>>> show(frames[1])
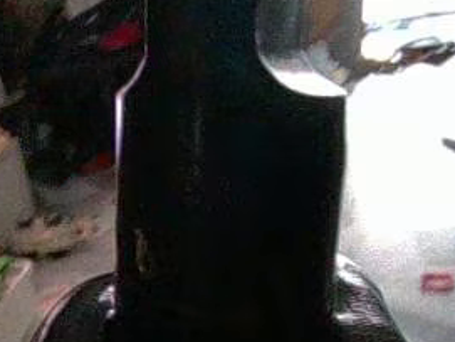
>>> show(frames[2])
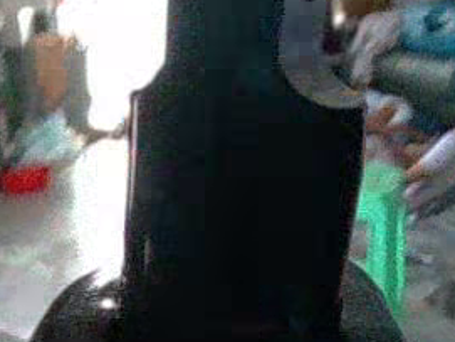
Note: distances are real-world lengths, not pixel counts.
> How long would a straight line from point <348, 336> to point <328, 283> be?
about 1.2 cm
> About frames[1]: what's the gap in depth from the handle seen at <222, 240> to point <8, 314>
about 95.9 cm
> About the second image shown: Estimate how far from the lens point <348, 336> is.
about 7.6 cm
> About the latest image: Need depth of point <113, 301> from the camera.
about 7.7 cm
